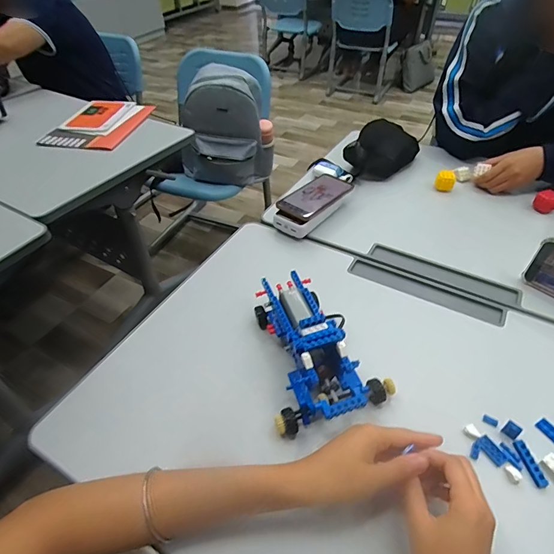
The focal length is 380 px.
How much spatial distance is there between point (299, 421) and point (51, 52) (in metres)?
1.423

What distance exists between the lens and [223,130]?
127.0cm

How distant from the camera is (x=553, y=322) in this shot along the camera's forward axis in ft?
1.796

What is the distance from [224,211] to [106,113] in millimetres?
872

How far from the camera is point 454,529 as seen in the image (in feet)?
1.052

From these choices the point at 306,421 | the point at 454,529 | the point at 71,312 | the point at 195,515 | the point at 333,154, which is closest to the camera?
the point at 454,529

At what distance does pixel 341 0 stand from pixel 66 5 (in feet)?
5.550

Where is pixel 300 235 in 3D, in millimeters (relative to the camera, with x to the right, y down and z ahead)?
(42, -73, 678)

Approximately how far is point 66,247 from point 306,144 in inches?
59.96

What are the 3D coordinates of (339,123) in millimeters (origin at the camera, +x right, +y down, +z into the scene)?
(379, -930, 2320)

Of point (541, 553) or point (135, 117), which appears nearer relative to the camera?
point (541, 553)

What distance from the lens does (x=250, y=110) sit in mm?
1127

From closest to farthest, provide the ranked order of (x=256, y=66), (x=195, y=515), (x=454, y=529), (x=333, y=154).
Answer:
(x=454, y=529) → (x=195, y=515) → (x=333, y=154) → (x=256, y=66)

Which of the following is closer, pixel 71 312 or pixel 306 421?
pixel 306 421

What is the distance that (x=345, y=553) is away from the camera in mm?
372

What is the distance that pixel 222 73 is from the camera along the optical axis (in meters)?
1.098

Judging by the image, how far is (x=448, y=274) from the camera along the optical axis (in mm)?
640

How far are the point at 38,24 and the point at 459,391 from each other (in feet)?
4.412

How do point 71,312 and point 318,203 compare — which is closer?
point 318,203

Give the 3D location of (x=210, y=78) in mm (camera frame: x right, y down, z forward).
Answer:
(-190, -569, 1101)

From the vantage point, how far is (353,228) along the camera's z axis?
749 millimetres

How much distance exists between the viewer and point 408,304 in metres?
0.593

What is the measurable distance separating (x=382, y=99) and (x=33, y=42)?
202.7 centimetres
